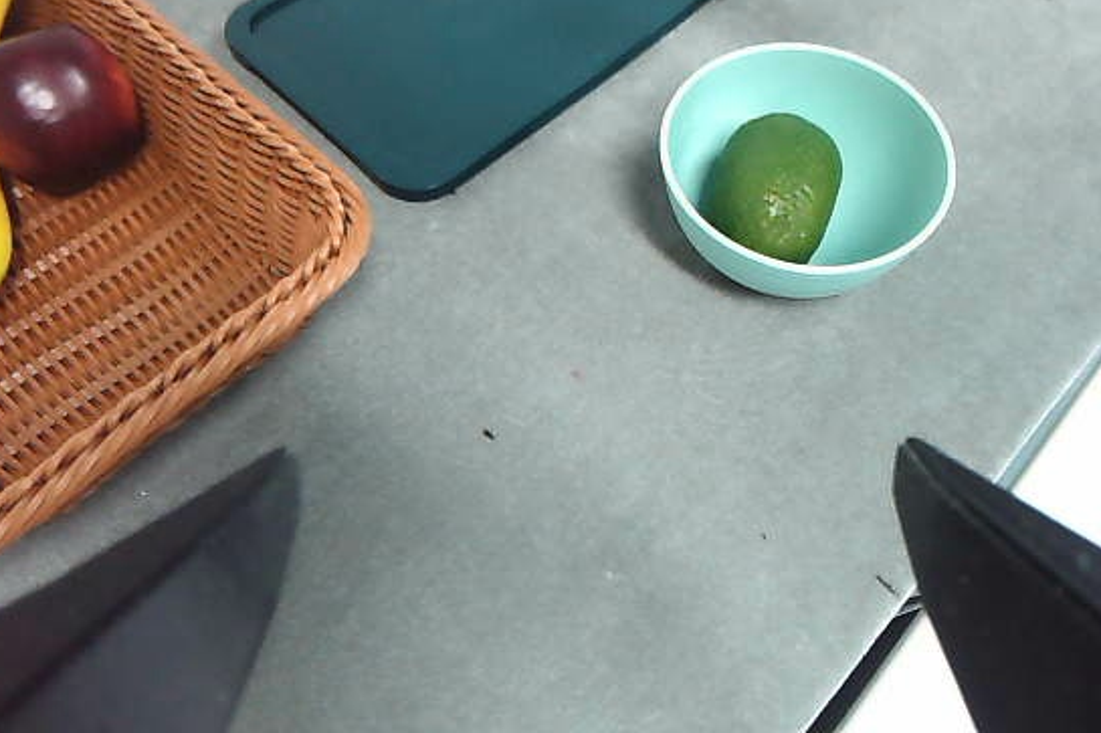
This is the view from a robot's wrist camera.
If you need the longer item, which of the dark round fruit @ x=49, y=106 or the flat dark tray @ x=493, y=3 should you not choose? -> The dark round fruit.
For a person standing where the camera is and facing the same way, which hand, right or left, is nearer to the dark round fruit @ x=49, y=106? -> Left.
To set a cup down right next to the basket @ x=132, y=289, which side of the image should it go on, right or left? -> Left.
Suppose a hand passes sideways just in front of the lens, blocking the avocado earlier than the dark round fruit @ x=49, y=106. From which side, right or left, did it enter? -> Right.
